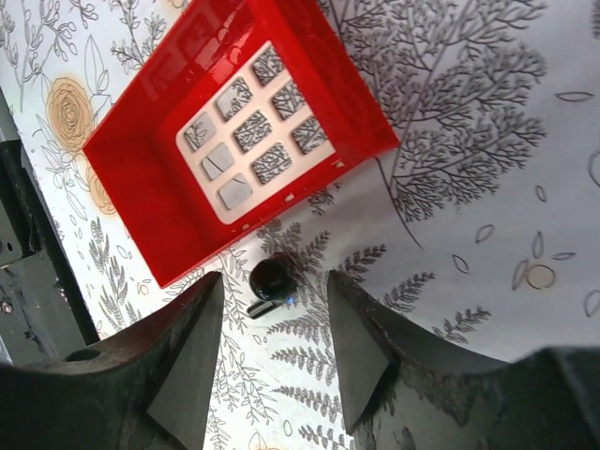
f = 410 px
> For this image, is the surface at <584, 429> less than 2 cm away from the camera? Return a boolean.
False
